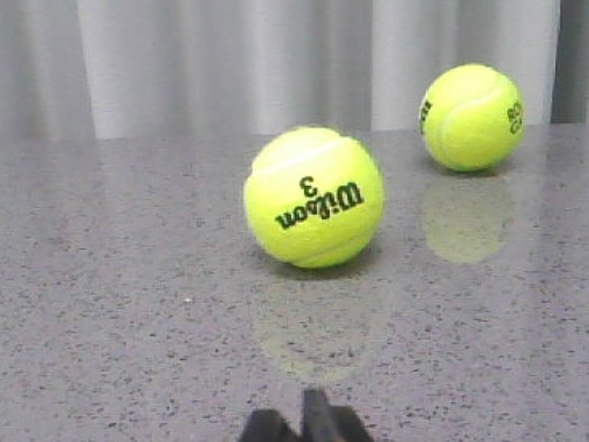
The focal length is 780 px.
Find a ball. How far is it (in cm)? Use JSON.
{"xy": [316, 189], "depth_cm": 35.2}
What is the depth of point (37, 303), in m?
0.366
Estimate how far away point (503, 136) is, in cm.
49.1
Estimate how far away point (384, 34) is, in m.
0.617
